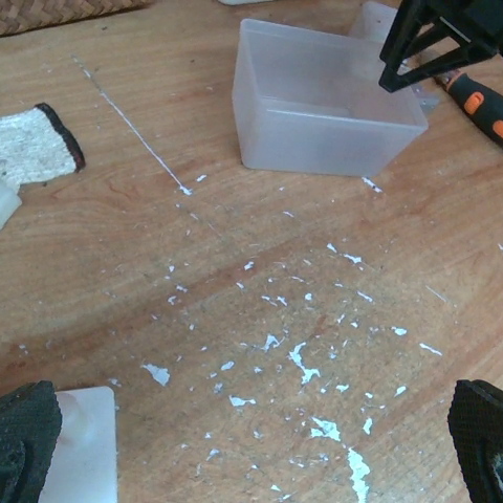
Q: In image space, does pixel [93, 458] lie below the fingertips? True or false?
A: true
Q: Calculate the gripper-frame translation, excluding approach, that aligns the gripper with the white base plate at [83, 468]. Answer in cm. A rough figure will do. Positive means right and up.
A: [-9, -11]
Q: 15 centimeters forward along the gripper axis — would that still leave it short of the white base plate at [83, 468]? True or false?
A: false
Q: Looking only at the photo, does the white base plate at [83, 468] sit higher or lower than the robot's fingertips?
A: lower
